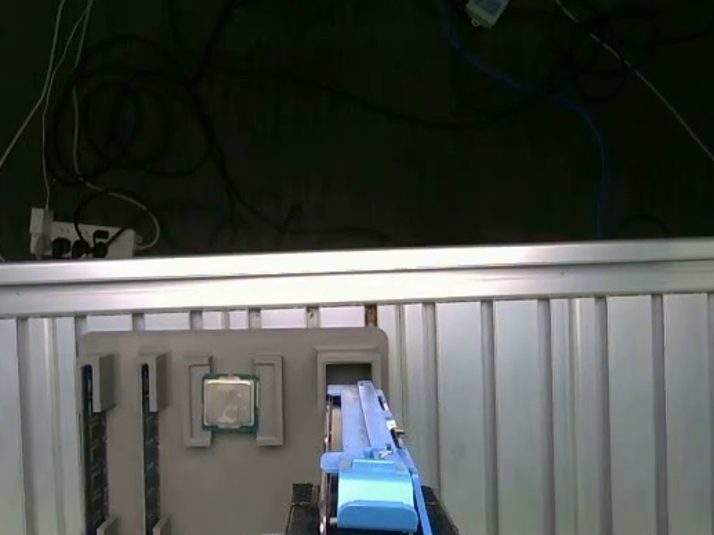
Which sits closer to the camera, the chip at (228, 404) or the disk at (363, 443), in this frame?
The closer one is the disk.
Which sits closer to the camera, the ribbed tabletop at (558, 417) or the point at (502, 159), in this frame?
The closer one is the ribbed tabletop at (558, 417).
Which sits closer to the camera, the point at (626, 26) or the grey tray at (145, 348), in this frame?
The closer one is the grey tray at (145, 348).
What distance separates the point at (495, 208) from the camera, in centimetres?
124.9 centimetres or so.
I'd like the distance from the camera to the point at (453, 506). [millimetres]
374 millimetres, roughly.
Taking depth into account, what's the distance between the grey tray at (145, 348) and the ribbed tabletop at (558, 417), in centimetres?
28.7 centimetres or so.
